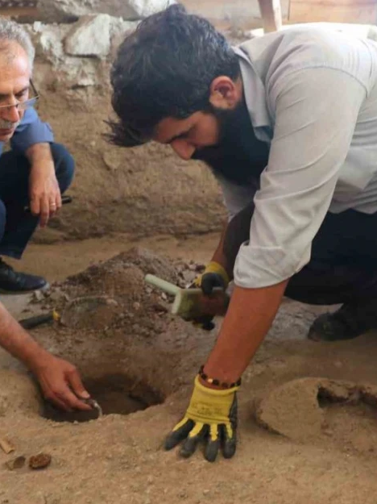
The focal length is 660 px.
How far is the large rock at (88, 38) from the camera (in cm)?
324.6
